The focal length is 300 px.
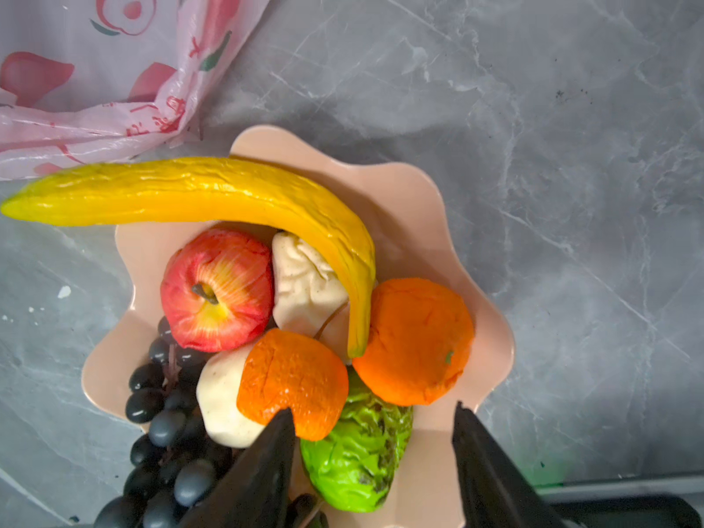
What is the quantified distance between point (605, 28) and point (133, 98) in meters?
0.371

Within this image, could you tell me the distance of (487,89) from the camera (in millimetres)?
211

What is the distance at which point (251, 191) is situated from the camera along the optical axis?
167mm

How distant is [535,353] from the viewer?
0.212m

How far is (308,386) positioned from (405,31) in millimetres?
241

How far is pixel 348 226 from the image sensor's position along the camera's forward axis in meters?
0.164

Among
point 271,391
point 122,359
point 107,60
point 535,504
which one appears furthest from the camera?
point 107,60

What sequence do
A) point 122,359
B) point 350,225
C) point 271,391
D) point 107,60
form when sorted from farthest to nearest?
point 107,60, point 122,359, point 350,225, point 271,391

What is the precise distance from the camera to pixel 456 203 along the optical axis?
217mm

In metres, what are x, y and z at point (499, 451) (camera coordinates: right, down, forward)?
(0.035, 0.042, 0.069)

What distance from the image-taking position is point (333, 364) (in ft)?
0.491

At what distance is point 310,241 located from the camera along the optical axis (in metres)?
0.172

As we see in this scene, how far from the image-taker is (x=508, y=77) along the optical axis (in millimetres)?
208

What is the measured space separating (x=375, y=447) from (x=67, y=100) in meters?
0.356

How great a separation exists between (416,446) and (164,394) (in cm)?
16.1

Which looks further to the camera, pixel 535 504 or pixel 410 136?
pixel 410 136

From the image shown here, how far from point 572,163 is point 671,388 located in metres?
0.166

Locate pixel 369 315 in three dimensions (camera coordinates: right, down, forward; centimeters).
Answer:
(1.0, 2.4, 14.8)

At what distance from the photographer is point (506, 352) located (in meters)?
0.152

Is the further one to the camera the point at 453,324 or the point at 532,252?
the point at 532,252

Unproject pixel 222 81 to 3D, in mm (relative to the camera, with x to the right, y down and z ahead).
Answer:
(-104, -140, 244)

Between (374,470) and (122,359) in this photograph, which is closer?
(374,470)

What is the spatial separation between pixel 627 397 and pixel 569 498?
0.265 feet
